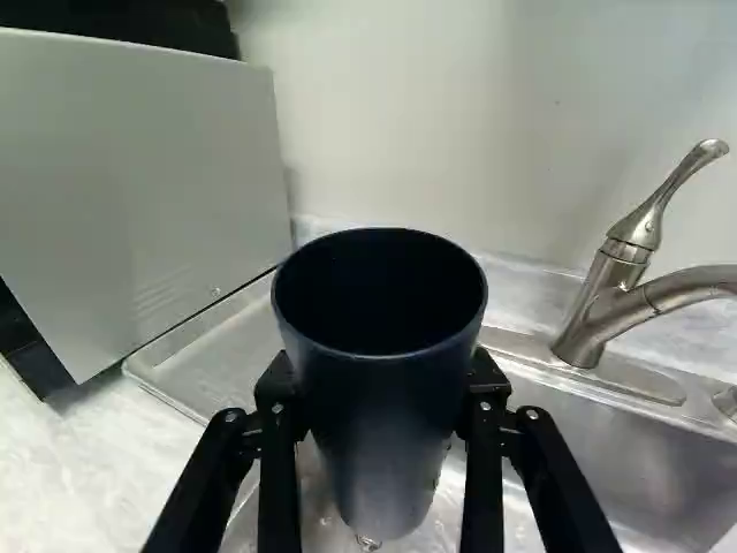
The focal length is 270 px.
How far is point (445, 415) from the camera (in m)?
0.095
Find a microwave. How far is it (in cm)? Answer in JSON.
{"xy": [144, 196], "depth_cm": 28.1}
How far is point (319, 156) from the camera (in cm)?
48.8
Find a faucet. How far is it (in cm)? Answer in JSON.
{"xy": [601, 308], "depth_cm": 29.6}
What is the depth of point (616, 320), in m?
0.281
